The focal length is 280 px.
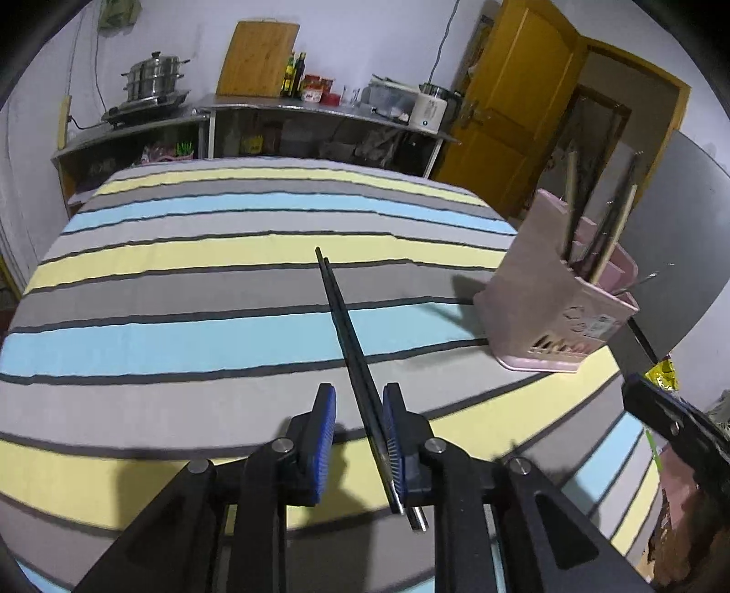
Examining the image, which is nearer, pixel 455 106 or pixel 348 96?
pixel 455 106

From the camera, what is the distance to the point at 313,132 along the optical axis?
46.94 inches

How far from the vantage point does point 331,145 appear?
1265 millimetres

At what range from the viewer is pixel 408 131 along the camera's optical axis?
127.0cm

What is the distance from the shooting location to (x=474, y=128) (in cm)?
115.4

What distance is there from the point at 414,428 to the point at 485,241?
38.9 cm

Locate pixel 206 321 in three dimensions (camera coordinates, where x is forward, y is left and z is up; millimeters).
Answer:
(185, 114, -2)

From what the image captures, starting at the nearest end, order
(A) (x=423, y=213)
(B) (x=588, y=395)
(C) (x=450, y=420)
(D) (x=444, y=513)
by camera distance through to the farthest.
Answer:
(D) (x=444, y=513)
(C) (x=450, y=420)
(B) (x=588, y=395)
(A) (x=423, y=213)

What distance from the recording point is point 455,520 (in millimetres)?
49

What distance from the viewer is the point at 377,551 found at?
0.117m

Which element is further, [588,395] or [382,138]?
[382,138]

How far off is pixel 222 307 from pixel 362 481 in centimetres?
15.8

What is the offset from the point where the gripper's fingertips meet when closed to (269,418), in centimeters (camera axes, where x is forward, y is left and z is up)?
(2.5, 5.5, -2.5)

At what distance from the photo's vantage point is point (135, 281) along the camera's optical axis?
0.185 metres

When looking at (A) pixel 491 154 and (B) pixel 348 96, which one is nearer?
(B) pixel 348 96

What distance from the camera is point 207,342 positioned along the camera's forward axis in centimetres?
17.5

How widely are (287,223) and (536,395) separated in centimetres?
31.0

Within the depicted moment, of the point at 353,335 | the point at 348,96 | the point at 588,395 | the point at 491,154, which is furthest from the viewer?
the point at 491,154

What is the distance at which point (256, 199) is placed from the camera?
0.311 meters

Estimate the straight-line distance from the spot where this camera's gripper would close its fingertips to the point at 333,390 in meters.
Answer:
0.018

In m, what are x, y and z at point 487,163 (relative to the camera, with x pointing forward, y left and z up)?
(1.369, -0.757, 0.934)

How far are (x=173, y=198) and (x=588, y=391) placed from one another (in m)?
0.564

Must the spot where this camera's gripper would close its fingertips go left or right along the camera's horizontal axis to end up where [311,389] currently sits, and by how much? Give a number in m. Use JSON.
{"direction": "left", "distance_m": 0.032}

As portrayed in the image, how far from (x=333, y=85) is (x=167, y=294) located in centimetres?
148.0

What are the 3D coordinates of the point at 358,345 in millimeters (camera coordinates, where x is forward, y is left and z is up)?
(207, 2, -20)

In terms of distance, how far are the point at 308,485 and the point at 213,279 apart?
0.647ft

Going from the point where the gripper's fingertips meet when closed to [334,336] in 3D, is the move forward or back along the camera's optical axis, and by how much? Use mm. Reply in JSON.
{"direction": "forward", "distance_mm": 77}
